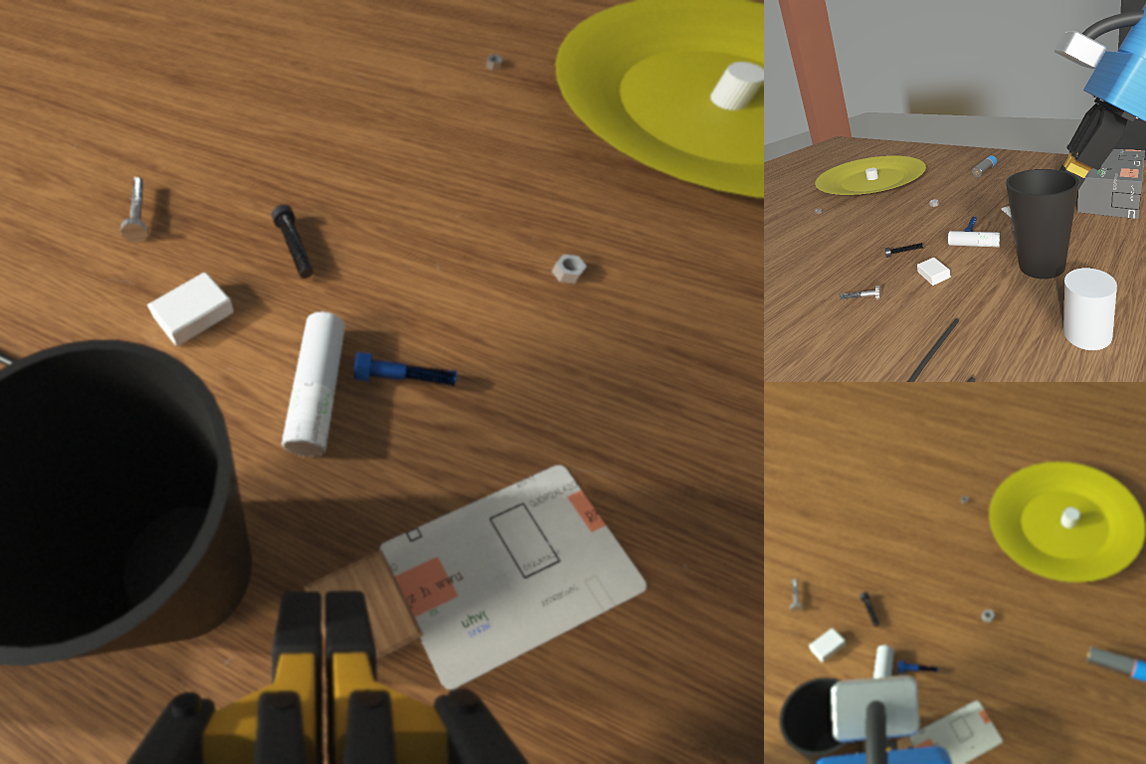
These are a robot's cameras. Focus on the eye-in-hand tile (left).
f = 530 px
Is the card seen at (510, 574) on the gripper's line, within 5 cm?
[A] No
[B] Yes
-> A
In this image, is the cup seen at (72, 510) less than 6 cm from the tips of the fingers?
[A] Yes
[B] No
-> B
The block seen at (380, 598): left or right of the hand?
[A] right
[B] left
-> A
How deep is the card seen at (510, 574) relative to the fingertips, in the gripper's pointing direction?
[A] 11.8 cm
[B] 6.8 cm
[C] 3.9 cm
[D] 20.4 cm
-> B
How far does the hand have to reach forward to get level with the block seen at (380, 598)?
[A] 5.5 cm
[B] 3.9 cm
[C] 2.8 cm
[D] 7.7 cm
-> B
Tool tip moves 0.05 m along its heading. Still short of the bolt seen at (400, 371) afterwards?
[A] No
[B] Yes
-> B
